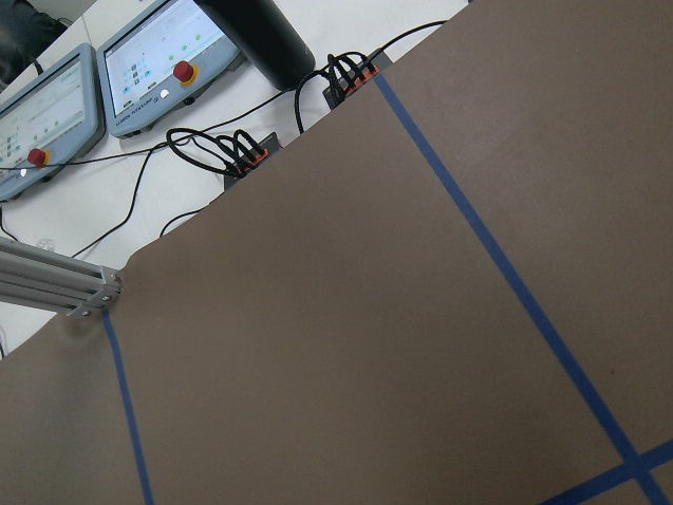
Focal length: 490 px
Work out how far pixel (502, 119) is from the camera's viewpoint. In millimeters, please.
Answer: I'd say 430 millimeters.
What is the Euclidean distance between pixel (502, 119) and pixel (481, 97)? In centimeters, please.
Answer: approx 3.2 centimeters
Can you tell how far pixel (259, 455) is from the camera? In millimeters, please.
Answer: About 440 millimeters.
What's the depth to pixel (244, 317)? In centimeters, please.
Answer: 48.8 centimeters or so.
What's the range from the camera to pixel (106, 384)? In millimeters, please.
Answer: Estimated at 541 millimeters.
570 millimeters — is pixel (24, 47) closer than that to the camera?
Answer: No
